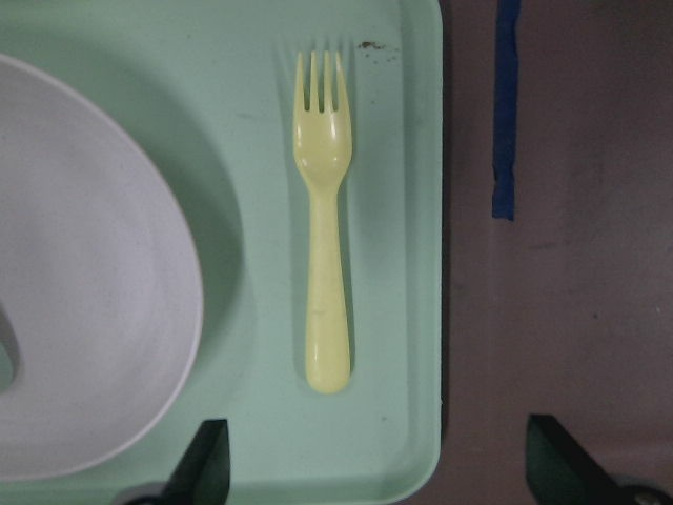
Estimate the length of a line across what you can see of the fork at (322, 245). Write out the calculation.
Real size ≈ 13.6 cm
Endpoints: (322, 106), (322, 391)
Size in pixels = 391 − 106 = 285 px
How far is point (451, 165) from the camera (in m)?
0.217
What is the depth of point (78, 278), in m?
0.225
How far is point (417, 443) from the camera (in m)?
0.257
